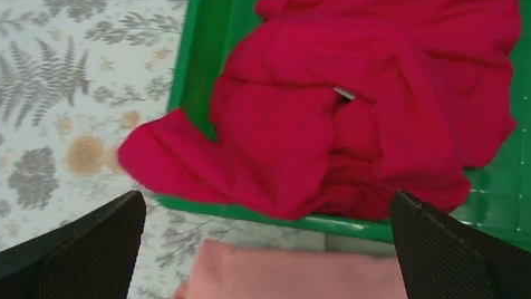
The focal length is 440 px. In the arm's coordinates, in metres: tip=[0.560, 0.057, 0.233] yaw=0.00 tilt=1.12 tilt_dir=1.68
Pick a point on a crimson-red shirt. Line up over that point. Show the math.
Crimson-red shirt: pixel (359, 85)
Spot straight below the gripper: (321, 224)
Error right in the picture: about 0.030 m
Error up in the picture: about 0.095 m
Picture right, in the arm's axes = (cos(yaw), sin(yaw)) = (cos(0.00), sin(0.00)) = (1.000, 0.000)
Picture up, in the arm's axes = (-sin(yaw), cos(yaw)) = (0.000, 1.000)
Move = error right * picture right + error up * picture up = 0.030 * (1.000, 0.000) + 0.095 * (0.000, 1.000) = (0.030, 0.095) m
Target = tip + move = (0.560, 0.057) + (0.030, 0.095) = (0.590, 0.152) m
Distance to move = sqrt(0.030^2 + 0.095^2) = 0.100 m
Lined up before the move (within 0.02 m)? 0.100 >= 0.02, so no
